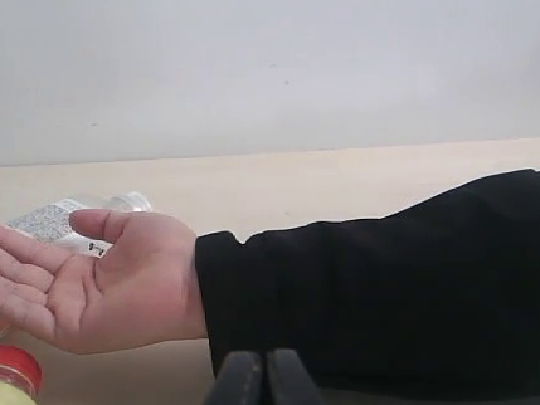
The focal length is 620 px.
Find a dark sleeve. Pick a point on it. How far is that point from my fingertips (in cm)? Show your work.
Where the fingertips would meet: pixel (263, 399), depth ≈ 12.0 cm
Dark sleeve: pixel (512, 286), depth ≈ 29.5 cm
Ahead = object depth − fingertip depth = 29.5 − 12.0 = 17.5 cm
Right of the fingertips ≈ 12.0 cm
Down from the fingertips ≈ -0.5 cm
Straight-line distance = √(ahead² + right² + down²) = √(17.5² + 12.0² + (-0.5)²) = 21.2 cm
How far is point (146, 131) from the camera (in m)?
0.686
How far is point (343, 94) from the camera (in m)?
0.678
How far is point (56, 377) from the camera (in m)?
0.398
